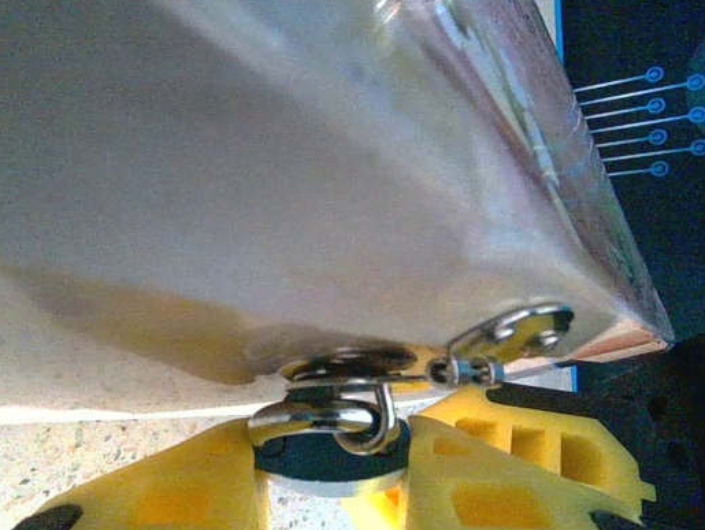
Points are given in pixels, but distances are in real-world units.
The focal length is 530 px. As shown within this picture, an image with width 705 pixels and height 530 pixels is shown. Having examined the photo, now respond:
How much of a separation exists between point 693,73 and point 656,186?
13.0 cm

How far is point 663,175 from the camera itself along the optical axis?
2.037 feet

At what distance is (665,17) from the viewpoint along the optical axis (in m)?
0.62

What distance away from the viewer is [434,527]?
0.197 feet

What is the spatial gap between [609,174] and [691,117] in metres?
0.10

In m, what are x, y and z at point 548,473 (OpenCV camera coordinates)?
(0.026, 0.028, 0.073)

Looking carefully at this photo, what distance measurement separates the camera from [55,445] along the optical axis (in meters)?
0.14

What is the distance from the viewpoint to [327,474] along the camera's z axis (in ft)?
0.26

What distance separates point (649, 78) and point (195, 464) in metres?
0.71

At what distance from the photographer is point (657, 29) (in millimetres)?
628

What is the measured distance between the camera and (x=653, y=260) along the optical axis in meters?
0.62

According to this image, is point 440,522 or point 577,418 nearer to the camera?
point 440,522

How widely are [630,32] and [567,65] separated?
0.08 m

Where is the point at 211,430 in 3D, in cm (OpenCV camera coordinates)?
(-2.2, 2.6, 8.4)

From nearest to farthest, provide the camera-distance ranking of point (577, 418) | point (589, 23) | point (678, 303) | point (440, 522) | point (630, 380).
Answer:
point (440, 522) < point (577, 418) < point (630, 380) < point (678, 303) < point (589, 23)

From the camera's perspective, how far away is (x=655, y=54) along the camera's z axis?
62.9 cm

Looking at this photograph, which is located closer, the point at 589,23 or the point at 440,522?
the point at 440,522

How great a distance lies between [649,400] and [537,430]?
0.04 m

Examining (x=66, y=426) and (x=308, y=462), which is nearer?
(x=308, y=462)

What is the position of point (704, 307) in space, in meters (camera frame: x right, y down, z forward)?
(0.382, 0.046, 0.596)

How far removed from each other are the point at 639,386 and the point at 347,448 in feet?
0.38

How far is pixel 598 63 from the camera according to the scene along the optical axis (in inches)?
26.13

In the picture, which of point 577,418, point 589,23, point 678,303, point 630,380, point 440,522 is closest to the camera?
point 440,522
